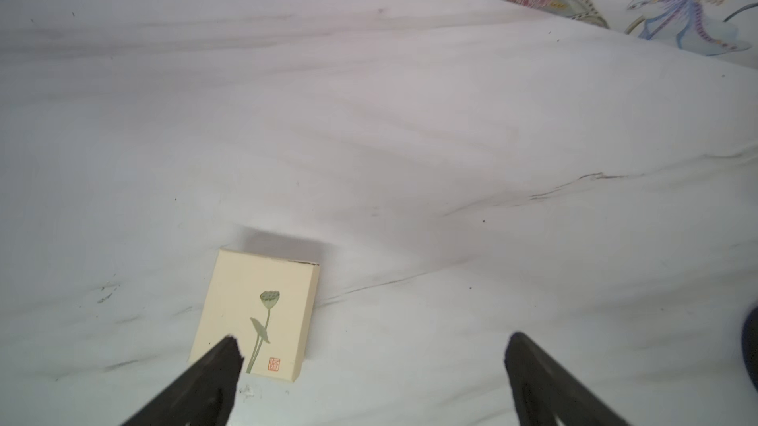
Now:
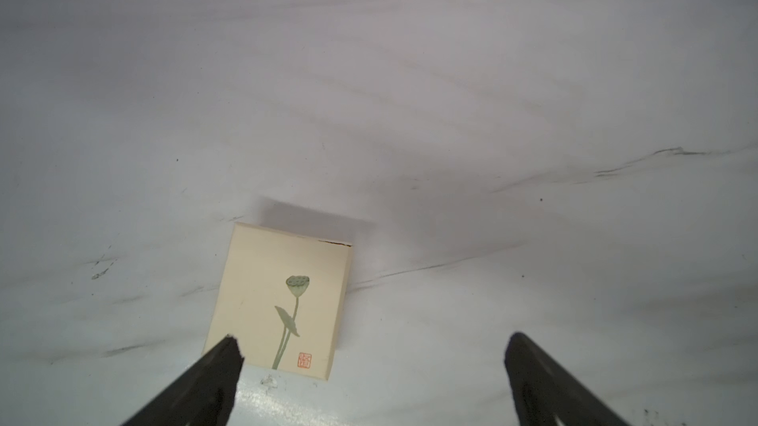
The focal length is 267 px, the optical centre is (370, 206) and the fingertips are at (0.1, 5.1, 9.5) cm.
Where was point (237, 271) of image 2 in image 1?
[220, 289]
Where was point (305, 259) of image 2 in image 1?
[276, 277]
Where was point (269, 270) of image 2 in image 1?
[246, 288]
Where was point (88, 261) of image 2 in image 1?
[95, 287]
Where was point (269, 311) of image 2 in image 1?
[245, 322]
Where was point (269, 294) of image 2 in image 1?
[245, 308]
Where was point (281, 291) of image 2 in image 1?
[255, 305]
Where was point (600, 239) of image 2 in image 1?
[537, 253]
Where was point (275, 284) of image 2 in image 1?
[250, 299]
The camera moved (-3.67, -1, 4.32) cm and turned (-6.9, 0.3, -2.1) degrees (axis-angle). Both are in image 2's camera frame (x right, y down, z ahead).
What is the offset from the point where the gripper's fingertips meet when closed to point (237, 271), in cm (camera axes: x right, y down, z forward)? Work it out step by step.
Same point in image 1: (220, 289)
Lens distortion: small, but non-square pixels can throw off triangulation
Depth ≈ 19.5 cm
Right of the camera ≈ -9.7 cm
Down from the camera ≈ 4.5 cm
Offset = (right, down, depth) - fingertips = (-9.7, 4.5, 19.5) - (0.1, 5.1, 9.5) = (-9.8, -0.6, 10.0) cm
Between the fingers? no
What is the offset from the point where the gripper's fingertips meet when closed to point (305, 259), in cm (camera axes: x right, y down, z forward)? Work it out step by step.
Same point in image 1: (276, 277)
Lens distortion: small
Without the rotation = (276, 277) rotated by (6.9, -0.3, 2.1) degrees = (275, 240)
Shift in x = 275 - 305 = -30 px
Pixels from centre = 275 - 370 = -95 px
Depth = (focal length · move right - pixels from centre · move ahead) / shift = (267 · (-3.67) - (-95) · 4.32) / (-30) = (-979.89 - (-410.4)) / (-30) = -569.49 / (-30) = 19.0 cm
Right of the camera ≈ -4.6 cm
Down from the camera ≈ 3.6 cm
Offset = (right, down, depth) - fingertips = (-4.6, 3.6, 19.0) - (0.1, 5.1, 9.5) = (-4.7, -1.5, 9.5) cm
Between the fingers? no
